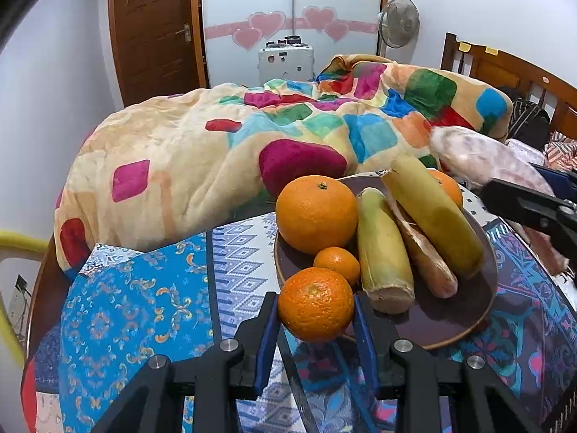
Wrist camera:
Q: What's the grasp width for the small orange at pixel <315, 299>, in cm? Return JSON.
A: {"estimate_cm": 3.4}
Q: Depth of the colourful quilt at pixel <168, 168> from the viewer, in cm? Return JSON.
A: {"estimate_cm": 37.6}
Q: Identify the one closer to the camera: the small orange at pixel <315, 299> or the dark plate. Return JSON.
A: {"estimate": "small orange"}
